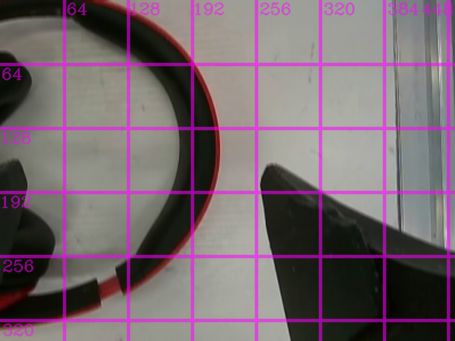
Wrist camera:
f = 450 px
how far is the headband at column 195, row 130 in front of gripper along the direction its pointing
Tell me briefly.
Approx. 7.8 cm.
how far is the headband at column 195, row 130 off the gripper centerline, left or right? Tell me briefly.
2.5 cm to the right, roughly.
